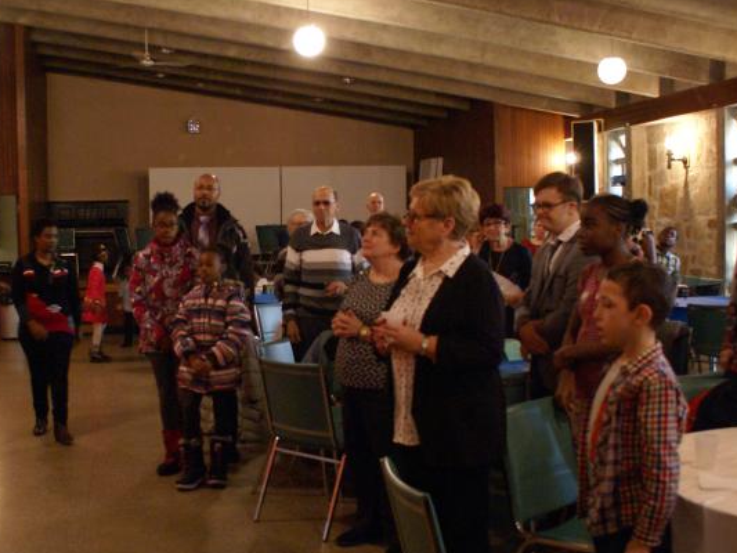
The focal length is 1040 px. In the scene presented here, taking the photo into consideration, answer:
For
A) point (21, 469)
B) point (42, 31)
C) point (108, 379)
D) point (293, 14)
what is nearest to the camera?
point (21, 469)

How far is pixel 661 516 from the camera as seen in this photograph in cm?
260

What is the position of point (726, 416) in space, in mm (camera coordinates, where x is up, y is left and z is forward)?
(-534, -1350, 4081)

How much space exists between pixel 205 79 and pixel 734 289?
1424cm

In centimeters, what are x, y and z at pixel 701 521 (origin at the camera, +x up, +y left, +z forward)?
(-61, -82, 265)

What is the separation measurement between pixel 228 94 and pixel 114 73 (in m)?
2.17

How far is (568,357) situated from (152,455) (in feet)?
11.9

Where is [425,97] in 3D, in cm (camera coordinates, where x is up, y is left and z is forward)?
(290, -90, 1717)

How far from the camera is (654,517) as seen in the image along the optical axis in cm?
261

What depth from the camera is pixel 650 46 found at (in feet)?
37.1

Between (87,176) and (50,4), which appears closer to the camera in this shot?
(50,4)

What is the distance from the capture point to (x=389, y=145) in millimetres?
20865

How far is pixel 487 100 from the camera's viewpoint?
51.7 ft

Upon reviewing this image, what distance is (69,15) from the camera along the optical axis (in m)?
14.0

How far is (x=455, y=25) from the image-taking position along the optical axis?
11451 millimetres

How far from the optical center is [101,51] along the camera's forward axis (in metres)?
16.9

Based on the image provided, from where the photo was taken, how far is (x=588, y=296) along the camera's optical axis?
380 centimetres

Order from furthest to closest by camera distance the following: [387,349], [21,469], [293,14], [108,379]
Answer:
[293,14], [108,379], [21,469], [387,349]

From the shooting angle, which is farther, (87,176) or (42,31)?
(87,176)

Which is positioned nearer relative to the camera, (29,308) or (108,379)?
(29,308)

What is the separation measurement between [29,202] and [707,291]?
10557 millimetres

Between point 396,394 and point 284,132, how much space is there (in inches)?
671

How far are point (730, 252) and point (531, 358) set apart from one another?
314 inches
